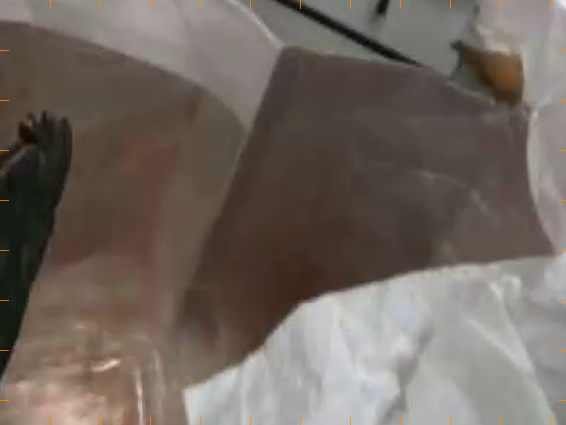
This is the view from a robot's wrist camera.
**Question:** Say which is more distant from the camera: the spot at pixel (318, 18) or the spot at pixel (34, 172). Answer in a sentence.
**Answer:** That would be the spot at pixel (318, 18).

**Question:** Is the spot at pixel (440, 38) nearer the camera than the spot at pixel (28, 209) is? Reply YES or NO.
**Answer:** NO.

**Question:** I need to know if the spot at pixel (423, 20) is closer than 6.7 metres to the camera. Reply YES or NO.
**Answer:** YES.

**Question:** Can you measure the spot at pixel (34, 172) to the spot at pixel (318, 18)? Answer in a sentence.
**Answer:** They're about 2.91 metres apart.

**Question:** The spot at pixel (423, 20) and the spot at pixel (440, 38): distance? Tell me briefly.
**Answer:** 0.11 metres

